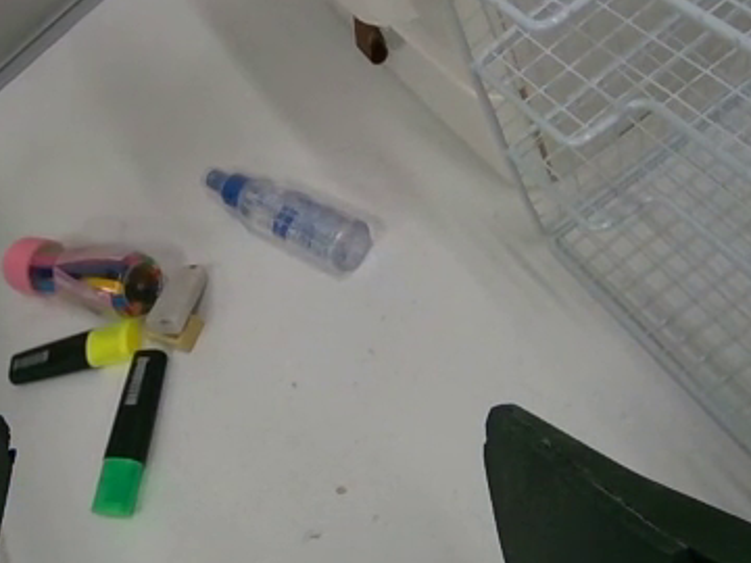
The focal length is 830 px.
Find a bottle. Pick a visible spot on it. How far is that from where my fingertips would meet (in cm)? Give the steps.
Where the fingertips would meet: pixel (246, 427), depth ~ 14.9 cm
Bottle: pixel (324, 236), depth ~ 47.8 cm
Forward = object depth - fingertip depth = 47.8 - 14.9 = 32.9 cm
Right of the fingertips ~ 3.4 cm
Down from the fingertips ~ -6.8 cm
Total distance = sqrt(forward**2 + right**2 + down**2) = sqrt(32.9**2 + 3.4**2 + (-6.8)**2) = 33.8 cm
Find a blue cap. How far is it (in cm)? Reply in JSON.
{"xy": [226, 184], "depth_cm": 53.1}
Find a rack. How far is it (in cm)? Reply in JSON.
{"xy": [685, 7], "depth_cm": 21.3}
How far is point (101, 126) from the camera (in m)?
0.661
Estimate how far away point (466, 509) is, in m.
0.394
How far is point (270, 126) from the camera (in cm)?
57.0
